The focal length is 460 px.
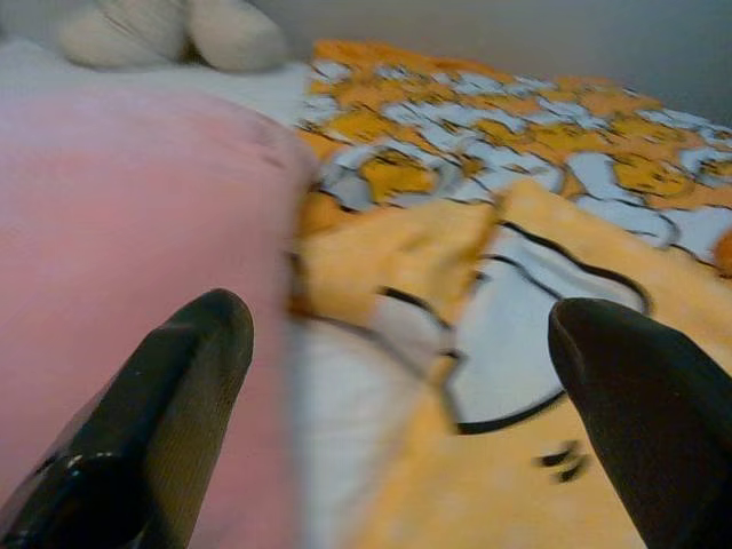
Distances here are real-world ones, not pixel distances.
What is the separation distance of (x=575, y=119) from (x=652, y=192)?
306 millimetres

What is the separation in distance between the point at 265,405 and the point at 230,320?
0.127m

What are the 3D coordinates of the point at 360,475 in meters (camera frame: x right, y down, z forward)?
(-0.003, 0.101, 0.230)

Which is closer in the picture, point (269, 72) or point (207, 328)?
point (207, 328)

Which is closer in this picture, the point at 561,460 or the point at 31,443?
the point at 31,443

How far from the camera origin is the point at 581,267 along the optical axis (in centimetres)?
30.3

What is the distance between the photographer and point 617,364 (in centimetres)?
8.0

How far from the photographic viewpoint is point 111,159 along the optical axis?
0.813 ft

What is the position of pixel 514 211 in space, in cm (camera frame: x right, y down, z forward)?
(10.9, -4.4, 34.5)

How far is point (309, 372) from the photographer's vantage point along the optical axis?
11.42 inches

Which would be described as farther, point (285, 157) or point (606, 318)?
point (285, 157)

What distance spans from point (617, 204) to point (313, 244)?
1.144 feet

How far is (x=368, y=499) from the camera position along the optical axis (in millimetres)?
219

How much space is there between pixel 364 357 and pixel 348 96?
2.076 feet

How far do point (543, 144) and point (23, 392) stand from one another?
663 millimetres

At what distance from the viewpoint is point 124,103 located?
12.39 inches

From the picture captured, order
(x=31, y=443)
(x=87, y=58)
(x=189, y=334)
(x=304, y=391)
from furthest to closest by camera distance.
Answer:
1. (x=87, y=58)
2. (x=304, y=391)
3. (x=31, y=443)
4. (x=189, y=334)

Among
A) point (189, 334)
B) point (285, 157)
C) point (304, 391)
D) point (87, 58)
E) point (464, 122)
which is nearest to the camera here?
point (189, 334)

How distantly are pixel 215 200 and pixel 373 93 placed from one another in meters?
0.658

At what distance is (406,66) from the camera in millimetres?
1007

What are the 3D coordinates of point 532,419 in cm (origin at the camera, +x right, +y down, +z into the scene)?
(8.2, 7.3, 23.0)

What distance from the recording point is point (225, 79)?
911mm

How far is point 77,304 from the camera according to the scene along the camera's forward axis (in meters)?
0.179
